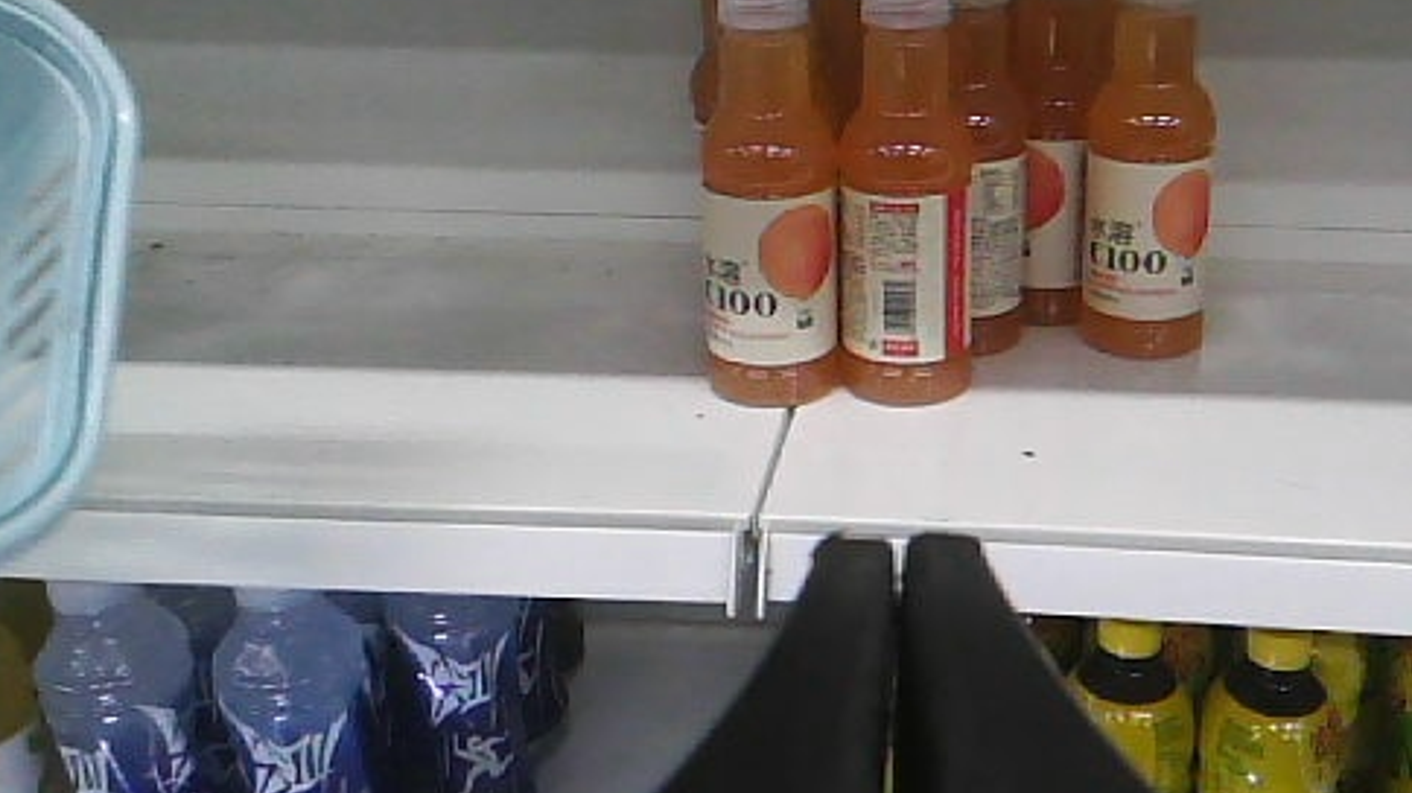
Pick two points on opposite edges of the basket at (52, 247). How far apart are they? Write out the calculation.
Physical size ≈ 14.1 cm
Opposite edges: (52, 4), (52, 523)
Apparent size = 523 − 4 = 519 px
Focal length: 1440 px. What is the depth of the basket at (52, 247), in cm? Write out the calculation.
Depth = focal length × physical size / apparent size = 1440 × 14.1 / 519 = 39.1 cm
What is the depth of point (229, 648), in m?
0.72
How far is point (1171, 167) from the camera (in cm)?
70.2
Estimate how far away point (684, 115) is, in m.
0.88
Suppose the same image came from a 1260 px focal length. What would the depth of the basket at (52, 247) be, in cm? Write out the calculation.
Depth = focal length × physical size / apparent size = 1260 × 14.1 / 519 = 34.2 cm
